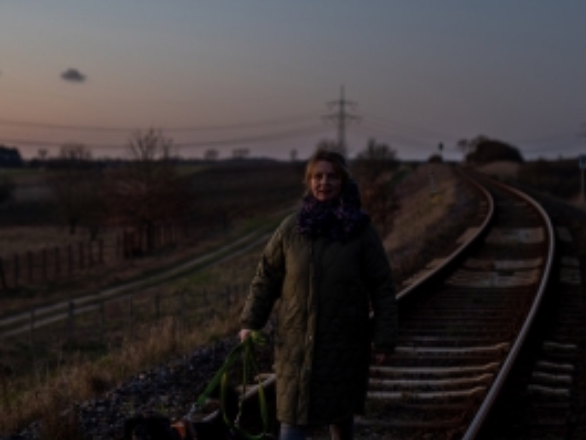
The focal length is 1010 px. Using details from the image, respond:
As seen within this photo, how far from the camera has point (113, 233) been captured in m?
60.8

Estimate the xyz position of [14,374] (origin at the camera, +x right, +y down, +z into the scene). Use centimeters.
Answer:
(-474, 263, 1688)

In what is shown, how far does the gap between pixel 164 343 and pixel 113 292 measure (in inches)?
928

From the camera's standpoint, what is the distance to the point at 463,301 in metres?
12.9

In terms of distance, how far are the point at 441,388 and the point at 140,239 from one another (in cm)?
4441

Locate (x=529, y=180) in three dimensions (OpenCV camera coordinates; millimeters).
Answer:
(13961, -2309, 61240)

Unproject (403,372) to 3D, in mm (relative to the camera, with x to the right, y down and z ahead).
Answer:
(967, 1343, 8920)

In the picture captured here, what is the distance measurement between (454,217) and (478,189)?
14.2m

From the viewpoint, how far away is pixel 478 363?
9.23m

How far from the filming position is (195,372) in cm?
935

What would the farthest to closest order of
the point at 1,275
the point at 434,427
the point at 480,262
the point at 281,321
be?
1. the point at 1,275
2. the point at 480,262
3. the point at 434,427
4. the point at 281,321

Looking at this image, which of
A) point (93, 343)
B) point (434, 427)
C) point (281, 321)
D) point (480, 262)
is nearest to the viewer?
point (281, 321)

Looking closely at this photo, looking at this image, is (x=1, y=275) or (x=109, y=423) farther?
(x=1, y=275)

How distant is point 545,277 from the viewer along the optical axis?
45.2 feet

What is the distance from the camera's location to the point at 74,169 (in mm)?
71811

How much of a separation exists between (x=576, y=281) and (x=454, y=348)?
550 centimetres

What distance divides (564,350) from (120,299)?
79.3 ft

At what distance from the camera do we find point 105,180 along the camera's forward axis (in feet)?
183

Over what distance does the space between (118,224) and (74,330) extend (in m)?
27.7

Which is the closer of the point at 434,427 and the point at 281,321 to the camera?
the point at 281,321

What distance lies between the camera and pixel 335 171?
5317 millimetres

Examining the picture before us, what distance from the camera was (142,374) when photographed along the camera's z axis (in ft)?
31.6
